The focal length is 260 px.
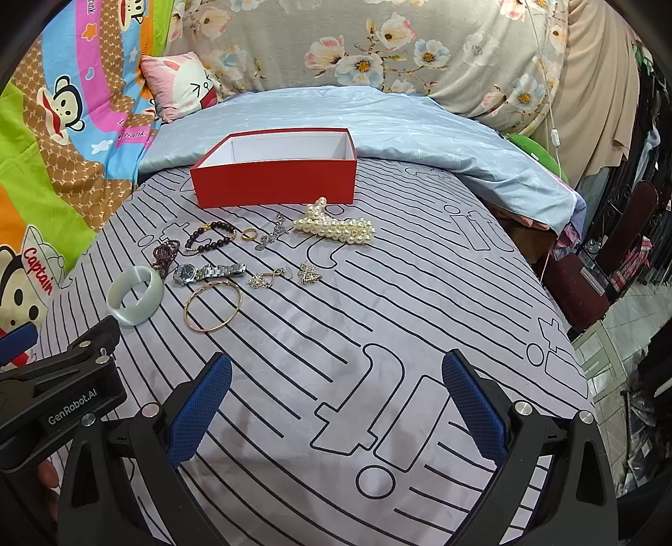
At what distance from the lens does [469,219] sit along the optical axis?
0.338 metres

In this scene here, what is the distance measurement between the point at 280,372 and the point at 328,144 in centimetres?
42.1

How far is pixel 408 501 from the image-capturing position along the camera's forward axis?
0.396ft

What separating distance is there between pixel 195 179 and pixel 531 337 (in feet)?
1.481

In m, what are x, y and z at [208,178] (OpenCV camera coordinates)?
(-0.175, -0.142, 0.304)

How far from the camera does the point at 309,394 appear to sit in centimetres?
17.5

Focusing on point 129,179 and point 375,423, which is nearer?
point 375,423

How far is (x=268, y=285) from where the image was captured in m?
0.244

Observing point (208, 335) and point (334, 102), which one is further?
point (334, 102)

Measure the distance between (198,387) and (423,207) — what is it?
0.354 m

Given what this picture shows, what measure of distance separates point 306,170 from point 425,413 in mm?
295

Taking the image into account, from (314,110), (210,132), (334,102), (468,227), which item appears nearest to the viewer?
(468,227)

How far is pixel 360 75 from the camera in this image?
0.922m

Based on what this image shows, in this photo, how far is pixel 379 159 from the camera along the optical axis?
1.561ft

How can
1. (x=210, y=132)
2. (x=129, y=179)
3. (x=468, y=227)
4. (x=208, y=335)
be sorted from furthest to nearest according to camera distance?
(x=210, y=132)
(x=129, y=179)
(x=468, y=227)
(x=208, y=335)

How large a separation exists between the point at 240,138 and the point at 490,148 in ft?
2.265

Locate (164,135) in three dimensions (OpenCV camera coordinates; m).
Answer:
(-0.516, -0.437, 0.556)

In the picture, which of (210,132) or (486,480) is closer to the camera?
(486,480)

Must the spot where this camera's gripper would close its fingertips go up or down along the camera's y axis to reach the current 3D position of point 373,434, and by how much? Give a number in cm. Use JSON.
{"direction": "down", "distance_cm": 6.7}

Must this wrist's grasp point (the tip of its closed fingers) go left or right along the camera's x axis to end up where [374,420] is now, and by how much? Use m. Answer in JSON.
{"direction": "right", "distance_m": 0.025}

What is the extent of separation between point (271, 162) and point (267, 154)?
19.1 centimetres

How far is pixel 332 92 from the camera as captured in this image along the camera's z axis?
2.983 feet

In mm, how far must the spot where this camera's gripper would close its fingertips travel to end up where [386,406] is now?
75

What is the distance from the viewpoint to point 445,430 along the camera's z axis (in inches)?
6.11

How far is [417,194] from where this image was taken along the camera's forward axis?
37.7 centimetres

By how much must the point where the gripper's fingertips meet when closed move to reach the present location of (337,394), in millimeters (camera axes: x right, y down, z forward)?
(-1, 44, 47)

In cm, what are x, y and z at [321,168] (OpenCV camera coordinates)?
(-2.0, -14.4, 30.6)
